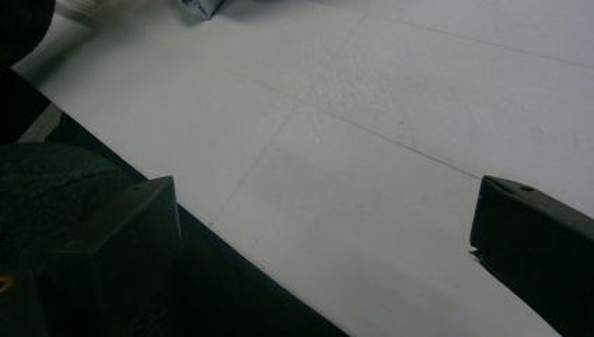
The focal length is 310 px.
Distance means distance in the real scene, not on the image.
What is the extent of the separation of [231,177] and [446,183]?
136 millimetres

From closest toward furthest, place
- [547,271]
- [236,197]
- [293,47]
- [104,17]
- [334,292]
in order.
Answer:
[547,271] → [334,292] → [236,197] → [293,47] → [104,17]

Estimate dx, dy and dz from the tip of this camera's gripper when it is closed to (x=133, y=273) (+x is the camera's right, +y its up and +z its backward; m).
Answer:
(-0.045, -0.016, 0.046)

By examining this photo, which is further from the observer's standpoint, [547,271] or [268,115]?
[268,115]

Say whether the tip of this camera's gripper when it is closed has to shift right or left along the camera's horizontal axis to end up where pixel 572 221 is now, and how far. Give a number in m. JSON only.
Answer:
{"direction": "right", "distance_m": 0.052}

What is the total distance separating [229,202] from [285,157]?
0.048 metres

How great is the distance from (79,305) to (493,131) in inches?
7.94

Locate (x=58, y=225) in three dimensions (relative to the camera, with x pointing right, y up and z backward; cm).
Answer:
(-14.9, -3.6, -18.9)

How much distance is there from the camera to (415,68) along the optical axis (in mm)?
209

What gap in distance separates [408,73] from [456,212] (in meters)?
0.099

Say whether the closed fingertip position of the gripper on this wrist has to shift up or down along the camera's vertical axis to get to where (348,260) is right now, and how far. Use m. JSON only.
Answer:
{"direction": "down", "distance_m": 0.045}

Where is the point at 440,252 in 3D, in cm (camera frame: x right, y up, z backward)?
(7.5, -4.4, -15.8)

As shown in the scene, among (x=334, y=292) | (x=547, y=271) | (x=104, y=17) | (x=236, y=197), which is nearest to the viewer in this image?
(x=547, y=271)

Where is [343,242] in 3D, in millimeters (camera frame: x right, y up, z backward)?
(27, -42, -174)

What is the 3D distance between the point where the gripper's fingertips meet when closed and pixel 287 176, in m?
0.090

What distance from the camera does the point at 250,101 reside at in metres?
0.236

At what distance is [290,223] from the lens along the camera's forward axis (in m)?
0.187

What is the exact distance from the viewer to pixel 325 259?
6.82 inches

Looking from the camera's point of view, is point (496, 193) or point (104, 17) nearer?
point (496, 193)

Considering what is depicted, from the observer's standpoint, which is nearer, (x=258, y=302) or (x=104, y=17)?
(x=258, y=302)

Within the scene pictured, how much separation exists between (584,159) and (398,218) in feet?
0.325

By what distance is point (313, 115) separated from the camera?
0.705ft

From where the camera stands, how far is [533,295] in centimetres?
7.5

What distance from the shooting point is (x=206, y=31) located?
286mm

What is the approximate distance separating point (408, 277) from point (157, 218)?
13.1cm

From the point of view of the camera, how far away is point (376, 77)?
21.4 centimetres

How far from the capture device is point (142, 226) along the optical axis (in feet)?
0.228
